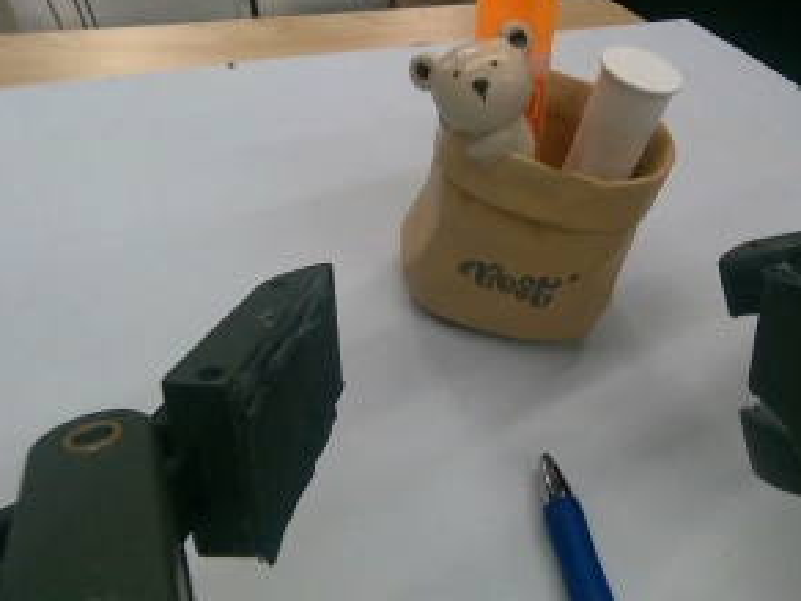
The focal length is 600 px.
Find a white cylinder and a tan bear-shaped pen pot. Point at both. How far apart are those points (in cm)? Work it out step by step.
White cylinder: at (640, 80), depth ≈ 18.0 cm
Tan bear-shaped pen pot: at (519, 229), depth ≈ 18.6 cm
Difference in the image plane ≈ 5.7 cm
Depth difference = 18.6 - 18.0 = 0.6 cm
Distance = sqrt(difference in the image plane^2 + depth difference^2) = sqrt(5.7^2 + 0.6^2) = 5.7 cm
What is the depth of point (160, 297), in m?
0.211
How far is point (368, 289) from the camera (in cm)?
23.3
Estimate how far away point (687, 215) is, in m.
0.310
